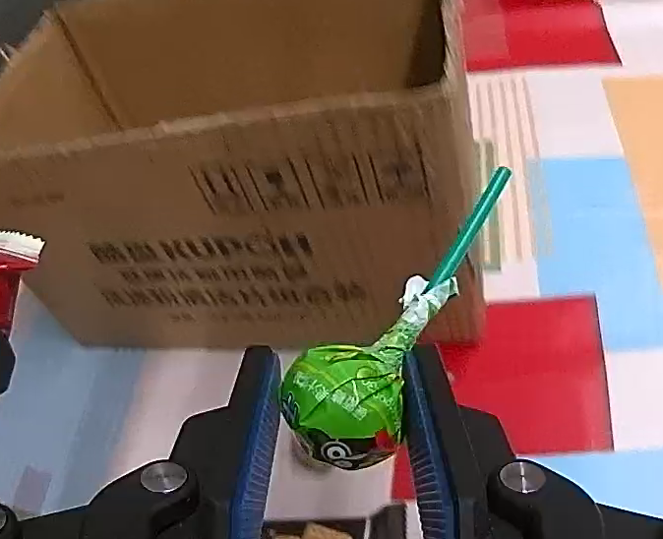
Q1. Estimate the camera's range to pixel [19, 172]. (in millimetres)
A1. 220

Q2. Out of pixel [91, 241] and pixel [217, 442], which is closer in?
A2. pixel [217, 442]

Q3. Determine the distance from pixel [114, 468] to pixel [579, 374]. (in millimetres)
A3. 232

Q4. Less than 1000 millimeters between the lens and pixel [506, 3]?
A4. yes

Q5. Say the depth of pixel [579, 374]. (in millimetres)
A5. 260

